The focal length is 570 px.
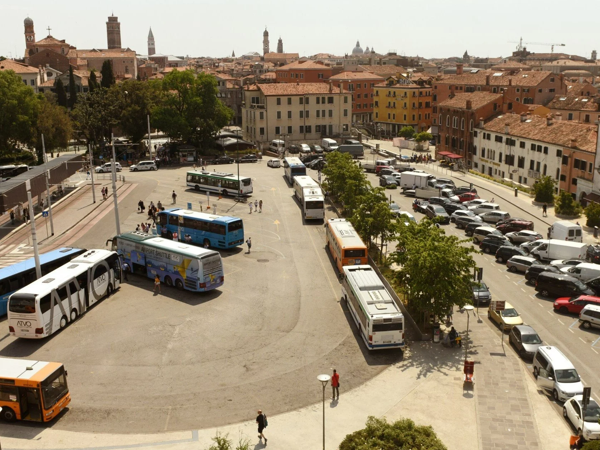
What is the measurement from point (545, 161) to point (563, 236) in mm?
25543

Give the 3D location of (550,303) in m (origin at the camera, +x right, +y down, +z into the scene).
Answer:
(15.76, 4.92, 36.20)

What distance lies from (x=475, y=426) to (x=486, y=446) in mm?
1348

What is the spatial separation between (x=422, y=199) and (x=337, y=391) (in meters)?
43.1

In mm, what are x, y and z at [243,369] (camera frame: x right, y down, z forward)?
(-2593, 6584, 26080)

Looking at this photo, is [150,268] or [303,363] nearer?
[303,363]

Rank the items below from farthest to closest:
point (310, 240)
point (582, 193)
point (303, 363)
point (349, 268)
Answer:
point (582, 193)
point (310, 240)
point (349, 268)
point (303, 363)

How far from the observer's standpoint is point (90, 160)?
61.6m

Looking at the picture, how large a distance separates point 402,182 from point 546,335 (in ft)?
127

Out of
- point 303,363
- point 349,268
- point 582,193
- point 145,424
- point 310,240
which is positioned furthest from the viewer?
point 582,193

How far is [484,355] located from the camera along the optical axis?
28350 mm

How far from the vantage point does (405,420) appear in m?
19.2

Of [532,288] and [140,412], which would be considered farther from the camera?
[532,288]

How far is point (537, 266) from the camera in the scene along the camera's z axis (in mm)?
39261

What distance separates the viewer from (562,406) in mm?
23980

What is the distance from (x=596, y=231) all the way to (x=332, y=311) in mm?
30235

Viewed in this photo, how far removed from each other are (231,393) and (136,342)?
23.3 feet

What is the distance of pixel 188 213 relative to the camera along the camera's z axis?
45.9 meters

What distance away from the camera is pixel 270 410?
903 inches

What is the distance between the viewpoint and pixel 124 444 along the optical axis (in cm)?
2055

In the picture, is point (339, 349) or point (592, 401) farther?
point (339, 349)

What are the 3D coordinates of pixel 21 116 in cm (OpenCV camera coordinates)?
(-3532, -1374, 7133)

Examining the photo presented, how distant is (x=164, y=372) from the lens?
84.3ft
